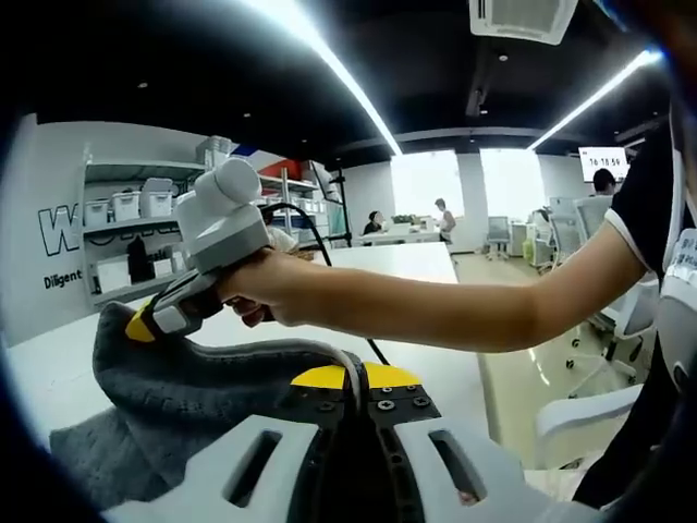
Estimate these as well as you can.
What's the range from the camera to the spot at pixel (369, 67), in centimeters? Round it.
The spot at pixel (369, 67) sits about 234 centimeters away.

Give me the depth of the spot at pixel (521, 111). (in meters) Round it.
I'd estimate 3.12 meters.

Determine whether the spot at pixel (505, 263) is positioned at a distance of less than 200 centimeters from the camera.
no

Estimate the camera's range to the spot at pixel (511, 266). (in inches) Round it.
The depth is 144 inches.

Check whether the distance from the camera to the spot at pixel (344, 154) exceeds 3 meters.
yes

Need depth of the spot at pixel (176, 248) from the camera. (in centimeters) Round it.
I'd estimate 205 centimeters.

